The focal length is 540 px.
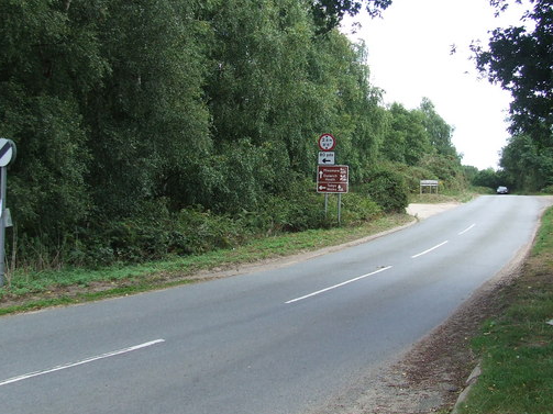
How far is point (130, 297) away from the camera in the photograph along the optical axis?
1085cm

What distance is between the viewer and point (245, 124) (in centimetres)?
2228

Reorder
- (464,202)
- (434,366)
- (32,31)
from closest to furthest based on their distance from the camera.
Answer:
(434,366) → (32,31) → (464,202)

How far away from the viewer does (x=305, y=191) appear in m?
26.6

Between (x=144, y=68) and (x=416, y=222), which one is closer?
(x=144, y=68)

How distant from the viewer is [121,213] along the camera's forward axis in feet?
53.2

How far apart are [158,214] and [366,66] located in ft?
82.4

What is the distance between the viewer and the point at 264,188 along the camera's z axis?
25.4 meters

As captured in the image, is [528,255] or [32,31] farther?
[528,255]

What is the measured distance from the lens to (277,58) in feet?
70.4

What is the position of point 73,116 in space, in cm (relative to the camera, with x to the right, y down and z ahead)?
(-475, -212, 1282)

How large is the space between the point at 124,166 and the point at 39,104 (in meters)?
3.38

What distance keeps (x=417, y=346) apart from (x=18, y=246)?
1015 centimetres

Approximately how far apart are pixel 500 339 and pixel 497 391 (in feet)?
6.73

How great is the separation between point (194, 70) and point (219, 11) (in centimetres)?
617

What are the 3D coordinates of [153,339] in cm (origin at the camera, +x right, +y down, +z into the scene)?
(-171, 185, 763)

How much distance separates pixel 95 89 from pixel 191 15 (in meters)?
3.50

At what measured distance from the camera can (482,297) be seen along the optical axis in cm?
1068

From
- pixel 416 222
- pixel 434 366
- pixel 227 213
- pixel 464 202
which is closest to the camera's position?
pixel 434 366

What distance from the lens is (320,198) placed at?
26.2 metres

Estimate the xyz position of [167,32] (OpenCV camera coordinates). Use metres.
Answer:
(-2.89, -4.66, 14.38)

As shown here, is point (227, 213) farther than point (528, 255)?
Yes

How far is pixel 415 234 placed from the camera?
23682 millimetres
